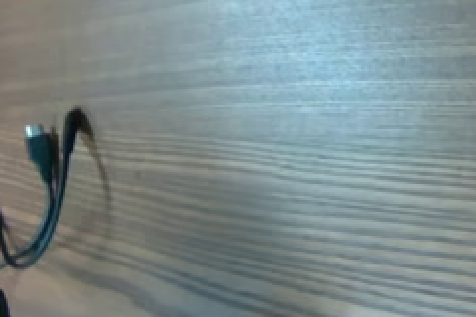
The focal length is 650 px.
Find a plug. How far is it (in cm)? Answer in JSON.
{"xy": [42, 143], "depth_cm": 55.3}
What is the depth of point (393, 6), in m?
0.404
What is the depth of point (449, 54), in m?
0.383
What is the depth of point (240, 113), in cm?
45.7
